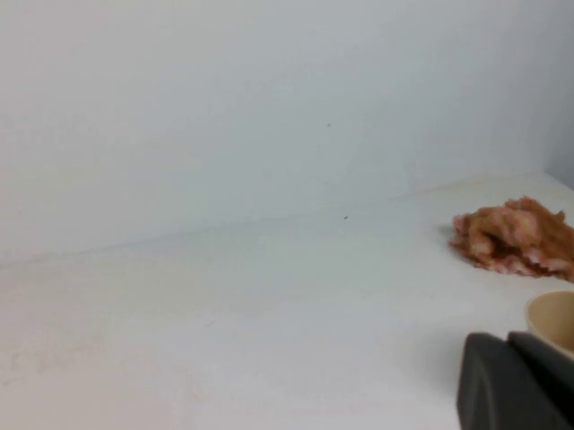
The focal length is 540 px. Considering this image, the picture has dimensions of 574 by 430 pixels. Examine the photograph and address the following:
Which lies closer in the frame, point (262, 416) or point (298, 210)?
point (262, 416)

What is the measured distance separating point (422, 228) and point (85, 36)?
0.378m

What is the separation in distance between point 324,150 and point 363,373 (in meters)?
0.249

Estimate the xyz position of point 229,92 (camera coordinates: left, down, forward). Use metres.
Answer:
(0.048, -0.123, 0.518)

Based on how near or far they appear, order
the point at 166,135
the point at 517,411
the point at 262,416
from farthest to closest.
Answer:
1. the point at 166,135
2. the point at 262,416
3. the point at 517,411

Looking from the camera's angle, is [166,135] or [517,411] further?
[166,135]

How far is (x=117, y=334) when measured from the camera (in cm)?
47.3

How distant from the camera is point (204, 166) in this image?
1.820ft

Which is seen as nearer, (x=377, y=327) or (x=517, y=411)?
(x=517, y=411)

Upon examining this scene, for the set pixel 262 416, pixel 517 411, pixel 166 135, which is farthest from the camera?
pixel 166 135

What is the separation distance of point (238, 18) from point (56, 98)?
0.175m

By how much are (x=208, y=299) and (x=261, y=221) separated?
0.432 ft

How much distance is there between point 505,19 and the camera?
1.798 feet

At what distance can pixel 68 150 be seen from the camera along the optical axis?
20.16 inches

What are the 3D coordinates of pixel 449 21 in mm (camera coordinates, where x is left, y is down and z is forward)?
(-166, -196, 534)

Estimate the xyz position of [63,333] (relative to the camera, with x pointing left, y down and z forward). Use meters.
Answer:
(0.189, 0.098, 0.476)

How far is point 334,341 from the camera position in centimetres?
45.6

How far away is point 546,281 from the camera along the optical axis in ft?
1.669

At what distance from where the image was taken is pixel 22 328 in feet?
1.587

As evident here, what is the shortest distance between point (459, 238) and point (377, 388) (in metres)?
0.207

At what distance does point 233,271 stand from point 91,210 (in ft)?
0.518

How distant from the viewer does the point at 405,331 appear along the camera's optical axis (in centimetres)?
46.2

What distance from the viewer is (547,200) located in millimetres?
625
